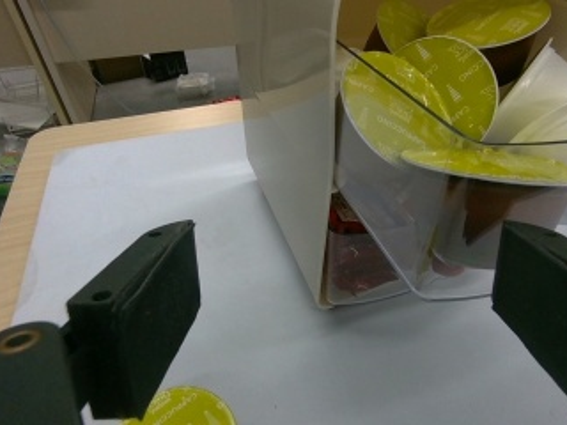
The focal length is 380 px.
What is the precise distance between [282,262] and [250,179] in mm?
99

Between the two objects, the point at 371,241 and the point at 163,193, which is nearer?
the point at 371,241

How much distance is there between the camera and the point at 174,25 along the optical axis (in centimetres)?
141.5

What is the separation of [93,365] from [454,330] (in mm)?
211

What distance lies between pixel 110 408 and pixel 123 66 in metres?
2.236

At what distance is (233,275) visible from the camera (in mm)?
261

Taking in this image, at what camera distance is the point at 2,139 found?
1.625 m

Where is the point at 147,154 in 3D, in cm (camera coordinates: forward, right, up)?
(37.1, -12.6, 5.4)

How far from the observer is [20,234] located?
1.064 feet

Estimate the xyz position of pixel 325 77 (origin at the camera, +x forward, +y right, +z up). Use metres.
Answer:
(0.125, 0.014, 0.045)

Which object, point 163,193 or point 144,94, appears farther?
point 144,94

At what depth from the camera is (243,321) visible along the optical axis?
0.234 meters

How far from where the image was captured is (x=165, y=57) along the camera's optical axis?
6.595 feet

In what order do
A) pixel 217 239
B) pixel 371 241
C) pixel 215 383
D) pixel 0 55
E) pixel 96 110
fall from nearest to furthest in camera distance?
pixel 371 241
pixel 215 383
pixel 217 239
pixel 0 55
pixel 96 110

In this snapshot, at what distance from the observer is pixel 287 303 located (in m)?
0.242

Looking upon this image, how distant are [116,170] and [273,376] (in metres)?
0.239

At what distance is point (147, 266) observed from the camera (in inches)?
3.05

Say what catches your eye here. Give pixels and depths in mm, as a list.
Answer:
- dispenser [287,133]: 191 mm
